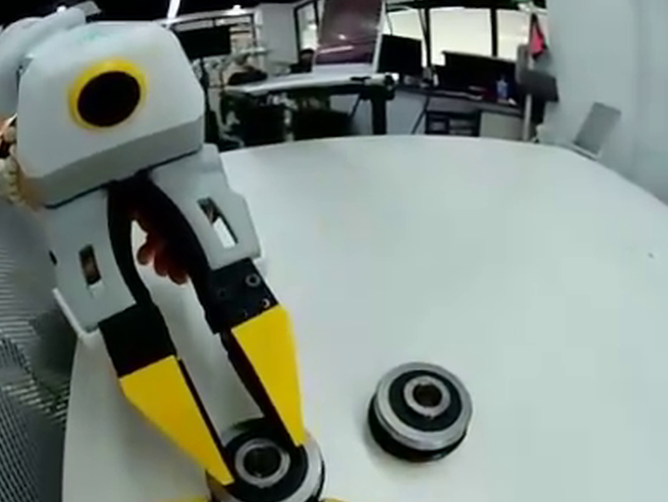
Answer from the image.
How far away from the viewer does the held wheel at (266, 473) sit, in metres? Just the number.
0.10

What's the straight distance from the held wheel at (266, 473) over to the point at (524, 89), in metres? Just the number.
2.48

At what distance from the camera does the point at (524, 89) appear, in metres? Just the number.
1.92

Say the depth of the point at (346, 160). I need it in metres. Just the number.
0.50

